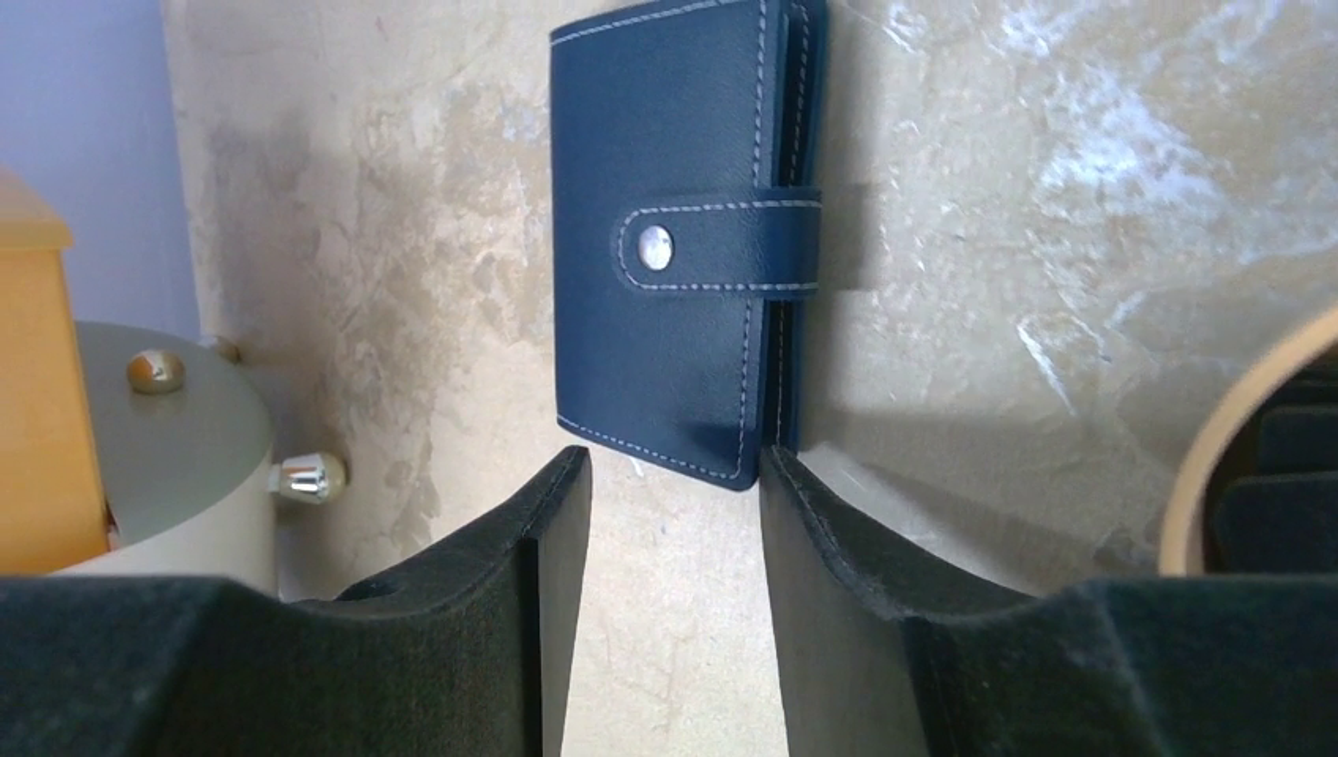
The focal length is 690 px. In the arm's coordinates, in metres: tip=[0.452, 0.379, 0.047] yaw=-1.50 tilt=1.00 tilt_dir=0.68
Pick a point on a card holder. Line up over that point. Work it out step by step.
Card holder: pixel (685, 79)
Spot straight below the gripper: (705, 451)
Offset right in the image ≈ -0.001 m
Offset up in the image ≈ 0.080 m
Image right, in the arm's axes = (cos(yaw), sin(yaw)) = (cos(-1.50), sin(-1.50)) = (0.071, -0.997)
Image up, in the arm's axes = (-sin(yaw), cos(yaw)) = (0.997, 0.071)
Move = offset right * image right + offset up * image up = -0.001 * (0.071, -0.997) + 0.080 * (0.997, 0.071) = (0.080, 0.007) m
Target = tip + move = (0.452, 0.379) + (0.080, 0.007) = (0.532, 0.386) m
Distance to move = sqrt(0.080^2 + 0.007^2) = 0.080 m
Lined up before moving (within 0.02 m)? 0.080 >= 0.02, so no
